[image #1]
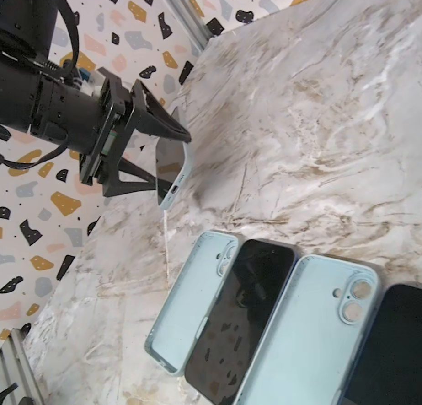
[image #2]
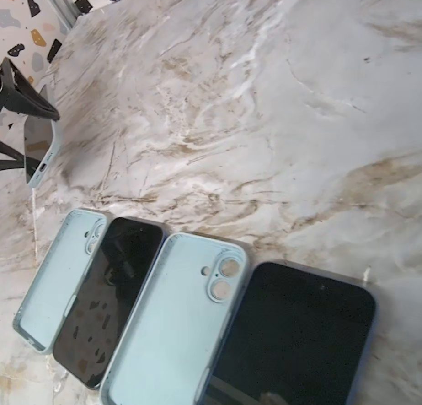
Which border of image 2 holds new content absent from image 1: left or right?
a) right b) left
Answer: a
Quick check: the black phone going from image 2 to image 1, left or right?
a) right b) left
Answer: a
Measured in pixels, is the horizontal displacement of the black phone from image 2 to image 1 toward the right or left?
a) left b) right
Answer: b
